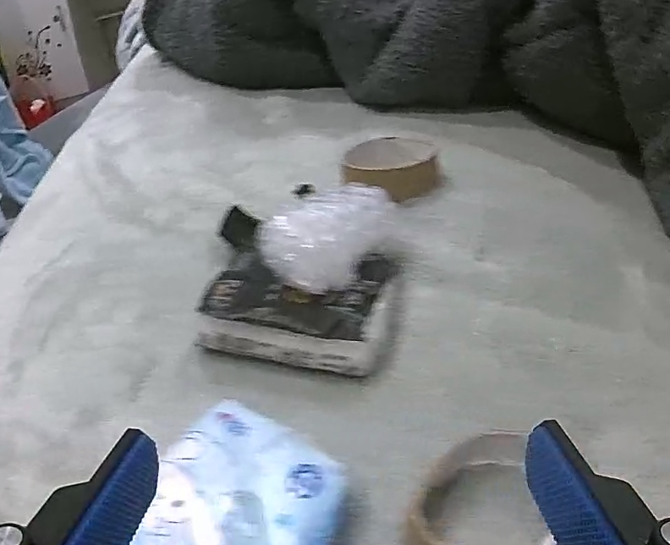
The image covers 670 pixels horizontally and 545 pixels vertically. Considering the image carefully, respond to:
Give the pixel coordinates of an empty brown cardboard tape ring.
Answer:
(482, 520)

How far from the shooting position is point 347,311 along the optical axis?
0.195m

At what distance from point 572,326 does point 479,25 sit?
0.745 ft

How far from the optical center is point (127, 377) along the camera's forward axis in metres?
0.200

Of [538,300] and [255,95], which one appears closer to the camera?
[538,300]

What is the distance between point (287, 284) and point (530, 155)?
208 millimetres

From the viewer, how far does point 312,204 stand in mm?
202

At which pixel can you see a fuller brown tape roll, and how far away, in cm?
[391,168], 27.1 cm

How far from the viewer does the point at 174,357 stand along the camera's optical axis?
0.681 feet

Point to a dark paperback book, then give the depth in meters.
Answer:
[300, 312], 0.195 meters

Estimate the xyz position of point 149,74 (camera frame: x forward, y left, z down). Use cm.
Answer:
(51.9, 20.5, -21.8)

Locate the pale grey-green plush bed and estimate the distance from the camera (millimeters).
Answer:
(554, 325), 207 millimeters

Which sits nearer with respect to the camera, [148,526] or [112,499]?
[112,499]

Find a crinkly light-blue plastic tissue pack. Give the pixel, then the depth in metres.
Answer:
(233, 536), 0.134 metres

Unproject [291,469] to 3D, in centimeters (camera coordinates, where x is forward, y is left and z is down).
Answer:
(14.9, 1.3, 5.9)

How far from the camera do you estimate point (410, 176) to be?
27.5 cm

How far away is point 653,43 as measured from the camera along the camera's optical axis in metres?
0.222

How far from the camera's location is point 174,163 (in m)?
0.339

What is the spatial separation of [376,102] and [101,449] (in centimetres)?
31.3

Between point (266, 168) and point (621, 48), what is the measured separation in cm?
22.7

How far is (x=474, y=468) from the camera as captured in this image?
0.528ft

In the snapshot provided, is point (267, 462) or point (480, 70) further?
point (480, 70)
